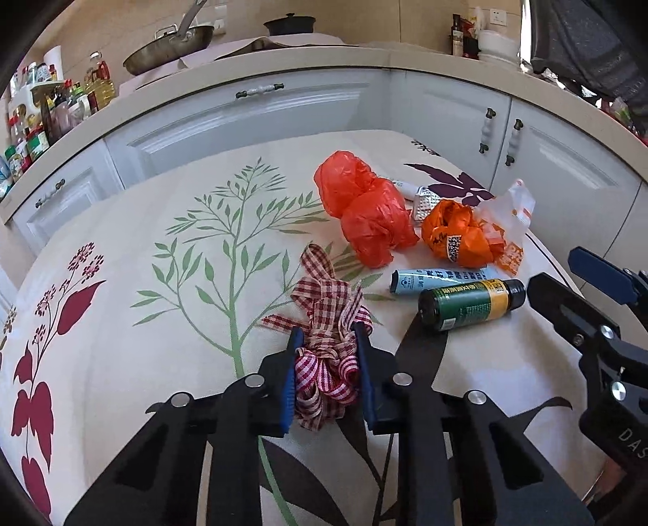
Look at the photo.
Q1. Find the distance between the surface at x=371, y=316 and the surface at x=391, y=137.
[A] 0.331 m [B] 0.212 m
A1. [A]

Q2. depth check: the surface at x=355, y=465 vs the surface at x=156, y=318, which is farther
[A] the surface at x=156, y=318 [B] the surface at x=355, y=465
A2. [A]

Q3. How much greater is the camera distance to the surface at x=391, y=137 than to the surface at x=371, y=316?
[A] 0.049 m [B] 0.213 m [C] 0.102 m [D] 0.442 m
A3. [B]

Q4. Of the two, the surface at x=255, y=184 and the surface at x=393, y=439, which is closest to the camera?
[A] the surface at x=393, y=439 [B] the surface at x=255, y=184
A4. [A]

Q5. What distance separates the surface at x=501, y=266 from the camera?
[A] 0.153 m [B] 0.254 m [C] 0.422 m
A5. [A]

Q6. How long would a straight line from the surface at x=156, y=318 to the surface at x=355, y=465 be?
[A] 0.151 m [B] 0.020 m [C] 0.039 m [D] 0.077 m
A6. [A]

